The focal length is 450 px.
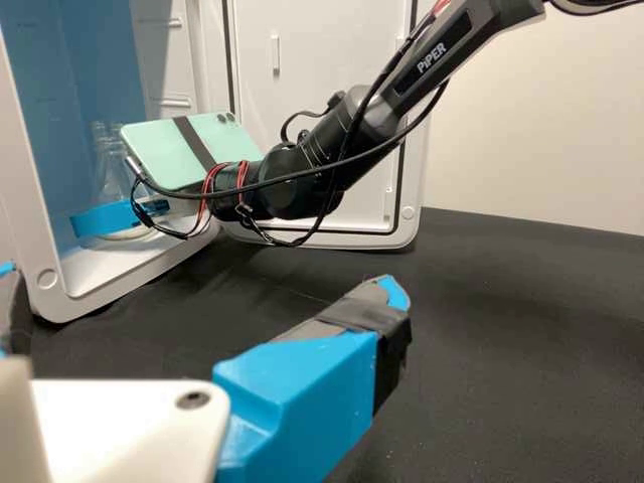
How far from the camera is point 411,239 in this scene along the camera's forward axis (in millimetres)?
589

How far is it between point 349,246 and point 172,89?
0.976 feet

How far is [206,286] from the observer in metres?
0.519

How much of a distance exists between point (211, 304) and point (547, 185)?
53.5cm

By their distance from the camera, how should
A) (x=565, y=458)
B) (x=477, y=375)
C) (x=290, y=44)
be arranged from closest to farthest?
(x=565, y=458), (x=477, y=375), (x=290, y=44)

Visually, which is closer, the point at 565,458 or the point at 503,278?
the point at 565,458

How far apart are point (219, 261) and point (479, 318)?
1.047 ft

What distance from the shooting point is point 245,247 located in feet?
2.033

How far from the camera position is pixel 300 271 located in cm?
55.6

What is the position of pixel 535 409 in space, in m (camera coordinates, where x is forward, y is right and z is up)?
(0.349, 0.166, -0.127)

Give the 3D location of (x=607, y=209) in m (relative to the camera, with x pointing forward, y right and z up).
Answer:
(0.680, 0.428, 0.050)

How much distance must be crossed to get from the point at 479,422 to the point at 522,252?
341 mm

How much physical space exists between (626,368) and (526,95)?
0.432 meters

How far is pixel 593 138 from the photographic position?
65.6 cm

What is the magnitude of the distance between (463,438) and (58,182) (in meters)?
0.603

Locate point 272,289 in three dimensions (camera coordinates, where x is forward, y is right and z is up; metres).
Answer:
(0.513, -0.054, -0.053)

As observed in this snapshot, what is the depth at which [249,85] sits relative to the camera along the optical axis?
0.546m

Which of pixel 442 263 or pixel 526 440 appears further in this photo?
pixel 442 263

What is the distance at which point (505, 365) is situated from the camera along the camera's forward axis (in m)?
0.396

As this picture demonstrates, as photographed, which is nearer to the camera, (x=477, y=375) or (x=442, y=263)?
(x=477, y=375)

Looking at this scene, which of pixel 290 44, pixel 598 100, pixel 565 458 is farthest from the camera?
pixel 598 100

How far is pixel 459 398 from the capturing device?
35.7 centimetres

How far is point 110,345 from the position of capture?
413 mm
